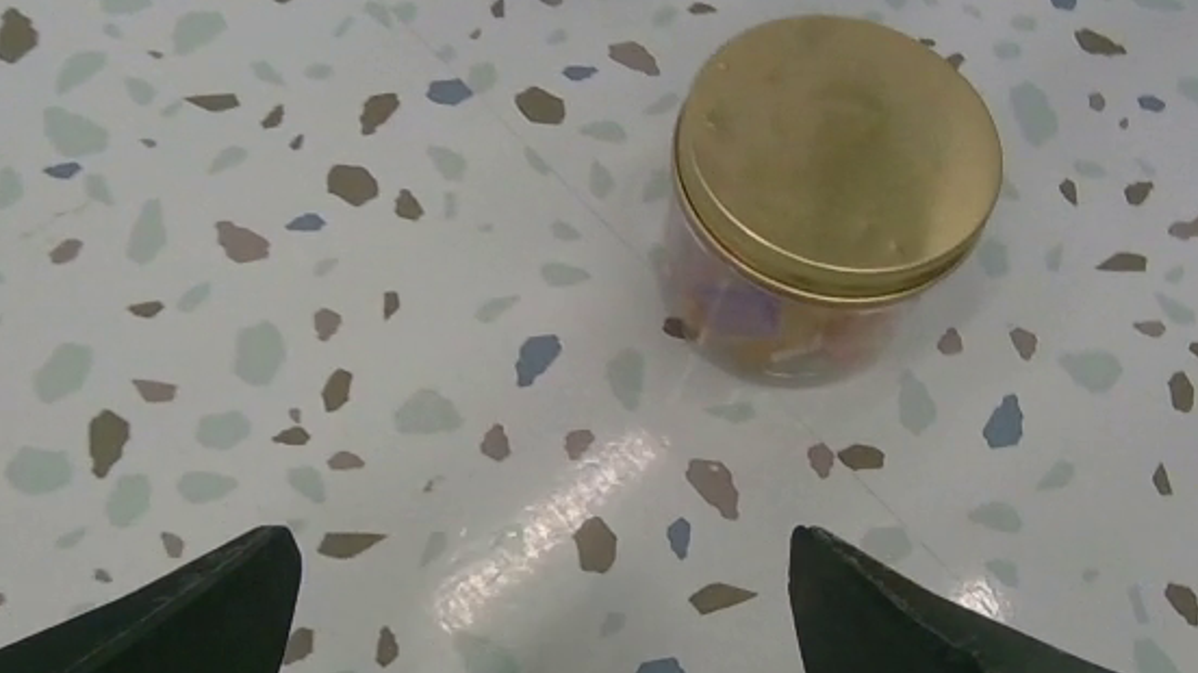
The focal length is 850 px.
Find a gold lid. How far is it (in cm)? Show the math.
Pixel: (836, 150)
Opposite edges: (686, 100), (986, 221)
Span in pixels = √((986 - 686)² + (221 - 100)²) = 323 px
Physical span ≈ 8.0 cm
Depth = focal length × physical span / span in pixels = 850 × 8.0 / 323 = 21.1 cm
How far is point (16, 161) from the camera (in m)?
0.279
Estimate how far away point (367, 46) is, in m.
0.303
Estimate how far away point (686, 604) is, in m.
0.236
